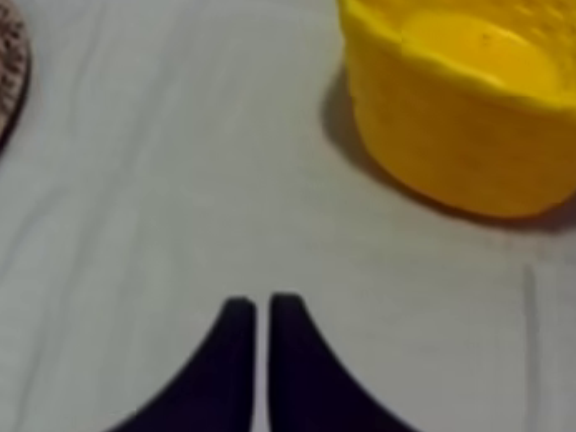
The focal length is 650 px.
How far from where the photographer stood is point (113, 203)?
0.340m

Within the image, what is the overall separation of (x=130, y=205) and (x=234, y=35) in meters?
0.158

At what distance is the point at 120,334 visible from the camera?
296 mm

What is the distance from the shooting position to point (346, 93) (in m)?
0.409

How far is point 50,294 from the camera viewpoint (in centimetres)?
30.4

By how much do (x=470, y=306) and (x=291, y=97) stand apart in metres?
0.171

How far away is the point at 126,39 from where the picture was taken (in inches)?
16.60

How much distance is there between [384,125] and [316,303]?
98mm

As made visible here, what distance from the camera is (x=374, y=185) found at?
36.6 centimetres

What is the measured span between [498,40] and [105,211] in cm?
31.2

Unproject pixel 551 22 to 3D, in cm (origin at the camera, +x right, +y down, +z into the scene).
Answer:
(19.7, -14.3, 43.7)

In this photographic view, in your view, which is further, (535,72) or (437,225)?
(535,72)

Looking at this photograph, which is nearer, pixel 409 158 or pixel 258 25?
pixel 409 158

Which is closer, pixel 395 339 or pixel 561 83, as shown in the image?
pixel 395 339

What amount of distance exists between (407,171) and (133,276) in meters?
0.156

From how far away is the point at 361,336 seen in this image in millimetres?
309

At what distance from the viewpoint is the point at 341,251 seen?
0.337 metres

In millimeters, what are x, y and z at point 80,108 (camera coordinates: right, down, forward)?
(-127, -65, 378)

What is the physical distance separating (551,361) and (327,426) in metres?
0.266

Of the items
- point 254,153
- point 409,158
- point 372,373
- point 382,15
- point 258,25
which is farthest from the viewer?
point 258,25

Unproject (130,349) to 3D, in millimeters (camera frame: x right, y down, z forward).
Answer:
(-74, 63, 292)

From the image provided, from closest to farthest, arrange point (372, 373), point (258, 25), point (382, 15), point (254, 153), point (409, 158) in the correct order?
point (372, 373)
point (409, 158)
point (254, 153)
point (382, 15)
point (258, 25)

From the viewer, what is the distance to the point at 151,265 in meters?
0.321
